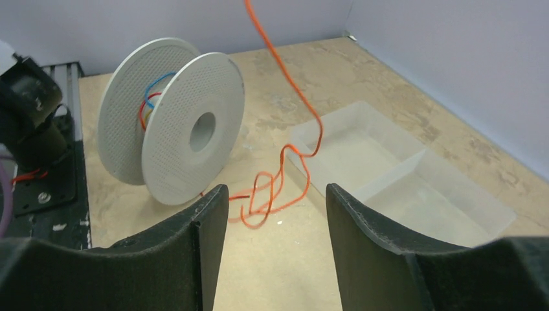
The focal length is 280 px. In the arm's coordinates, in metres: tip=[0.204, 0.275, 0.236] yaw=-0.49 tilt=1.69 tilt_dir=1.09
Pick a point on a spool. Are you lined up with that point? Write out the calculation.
Spool: at (172, 158)
Going straight down, the gripper lands: below the picture
Error right in the picture ≈ -0.111 m
Error up in the picture ≈ 0.130 m
Picture right, in the arm's axes = (cos(yaw), sin(yaw)) = (cos(-0.49), sin(-0.49)) = (0.882, -0.471)
Picture up, in the arm's axes = (-sin(yaw), cos(yaw)) = (0.471, 0.882)
Move = error right × picture right + error up × picture up = -0.111 × (0.882, -0.471) + 0.130 × (0.471, 0.882) = (-0.037, 0.167) m
New position = tip + move = (0.204, 0.275) + (-0.037, 0.167) = (0.167, 0.442) m
Distance to move = √((-0.037)² + 0.167²) = 0.171 m
Lined up (within 0.02 m)? 0.171 ≥ 0.02, so no
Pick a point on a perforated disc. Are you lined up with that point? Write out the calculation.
Perforated disc: at (162, 56)
Going straight down, the gripper lands: below the picture
Error right in the picture ≈ -0.135 m
Error up in the picture ≈ 0.223 m
Picture right, in the arm's axes = (cos(yaw), sin(yaw)) = (cos(-0.49), sin(-0.49)) = (0.882, -0.471)
Picture up, in the arm's axes = (-sin(yaw), cos(yaw)) = (0.471, 0.882)
Move = error right × picture right + error up × picture up = -0.135 × (0.882, -0.471) + 0.223 × (0.471, 0.882) = (-0.014, 0.260) m
New position = tip + move = (0.204, 0.275) + (-0.014, 0.260) = (0.190, 0.535) m
Distance to move = √((-0.014)² + 0.260²) = 0.260 m
Lined up (within 0.02 m)? 0.260 ≥ 0.02, so no
